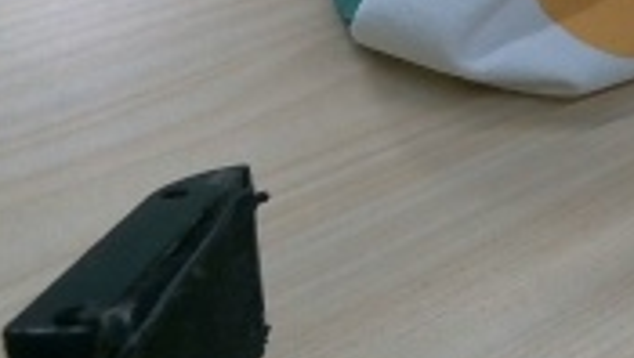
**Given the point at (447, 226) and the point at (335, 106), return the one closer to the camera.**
the point at (447, 226)

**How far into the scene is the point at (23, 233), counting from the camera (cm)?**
about 19.7 cm

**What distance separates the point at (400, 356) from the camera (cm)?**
about 16.7 cm

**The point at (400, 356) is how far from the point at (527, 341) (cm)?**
about 2.7 cm

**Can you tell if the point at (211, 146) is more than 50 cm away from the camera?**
no

